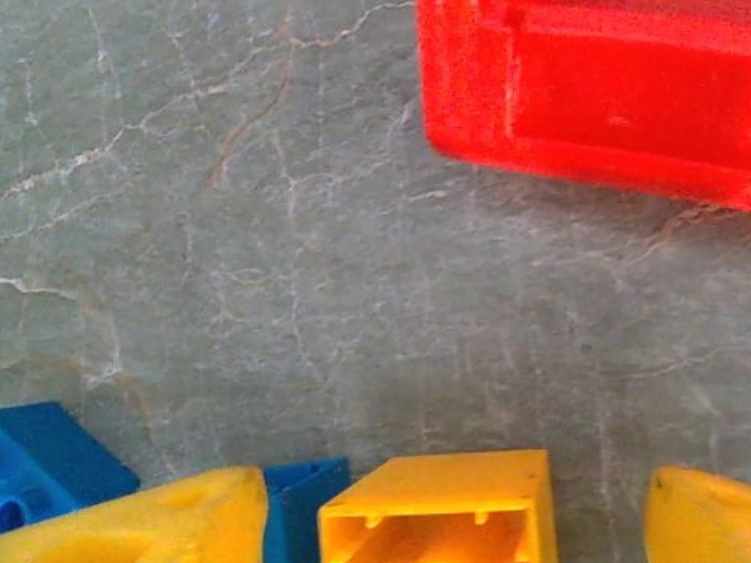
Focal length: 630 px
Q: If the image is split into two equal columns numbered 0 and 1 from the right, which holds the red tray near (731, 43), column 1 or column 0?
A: Column 0.
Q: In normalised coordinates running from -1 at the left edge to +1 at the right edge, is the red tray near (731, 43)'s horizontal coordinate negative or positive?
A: Positive.
